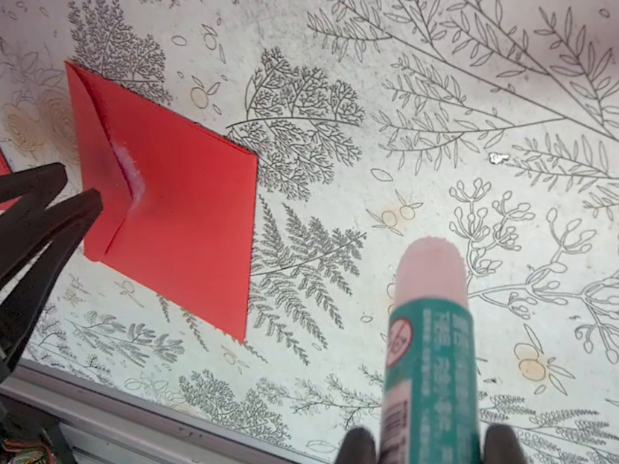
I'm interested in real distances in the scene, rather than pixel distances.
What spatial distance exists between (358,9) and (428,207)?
67 mm

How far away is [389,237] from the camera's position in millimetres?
191

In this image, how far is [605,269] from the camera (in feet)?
0.48

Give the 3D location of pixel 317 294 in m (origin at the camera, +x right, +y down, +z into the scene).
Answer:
(0.006, 0.025, 0.229)

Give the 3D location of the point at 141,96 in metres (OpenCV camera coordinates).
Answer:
(-0.069, -0.056, 0.235)

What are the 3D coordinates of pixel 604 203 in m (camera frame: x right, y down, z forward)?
(0.089, -0.007, 0.137)

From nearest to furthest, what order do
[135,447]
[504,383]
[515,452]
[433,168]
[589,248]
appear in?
1. [515,452]
2. [589,248]
3. [433,168]
4. [504,383]
5. [135,447]

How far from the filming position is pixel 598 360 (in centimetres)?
16.2

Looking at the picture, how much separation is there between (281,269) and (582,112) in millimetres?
145

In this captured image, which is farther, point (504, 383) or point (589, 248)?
point (504, 383)

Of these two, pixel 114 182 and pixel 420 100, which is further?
pixel 114 182

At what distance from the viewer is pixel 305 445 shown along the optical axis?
28.5 centimetres

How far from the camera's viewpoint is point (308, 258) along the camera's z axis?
22.2cm

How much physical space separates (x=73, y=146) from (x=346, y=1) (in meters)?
0.18

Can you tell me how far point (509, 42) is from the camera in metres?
0.13

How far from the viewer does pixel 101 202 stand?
27.2cm

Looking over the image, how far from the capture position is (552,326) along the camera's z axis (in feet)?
0.55

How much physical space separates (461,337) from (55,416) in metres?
0.41

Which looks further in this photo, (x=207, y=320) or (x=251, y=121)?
(x=207, y=320)

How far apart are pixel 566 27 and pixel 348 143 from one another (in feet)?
0.28

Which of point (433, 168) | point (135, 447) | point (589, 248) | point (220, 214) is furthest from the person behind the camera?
point (135, 447)

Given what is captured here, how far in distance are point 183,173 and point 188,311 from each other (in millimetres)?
79

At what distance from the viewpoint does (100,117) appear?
0.840 feet
